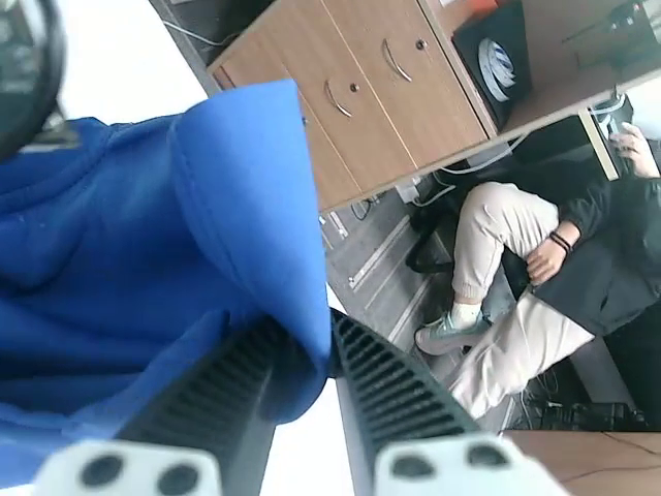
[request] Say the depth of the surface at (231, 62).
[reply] about 126.0 centimetres
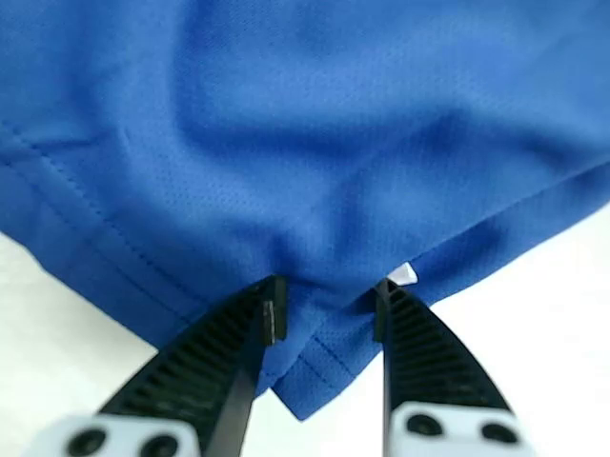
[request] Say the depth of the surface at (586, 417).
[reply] about 19.2 centimetres
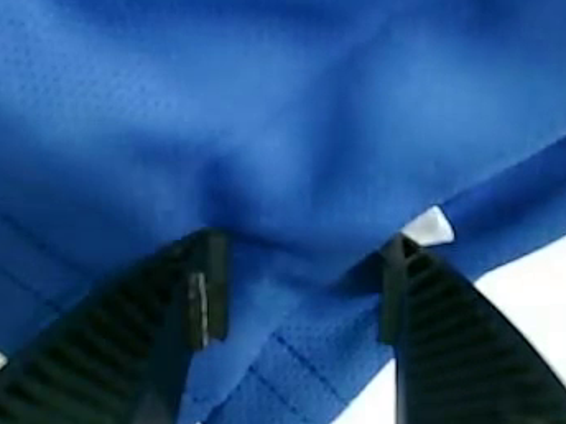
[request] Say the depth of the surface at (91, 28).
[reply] about 11.0 centimetres
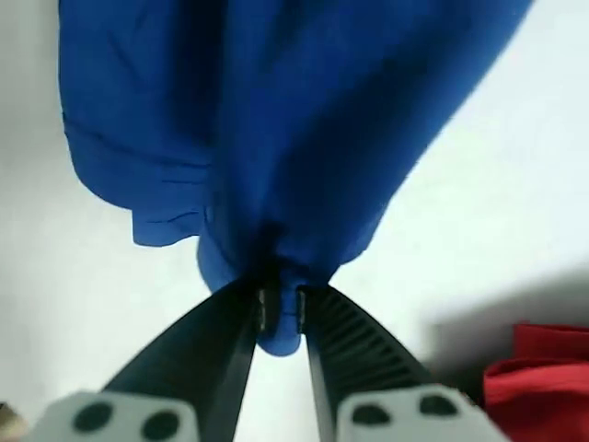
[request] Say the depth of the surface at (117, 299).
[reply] about 18.6 centimetres
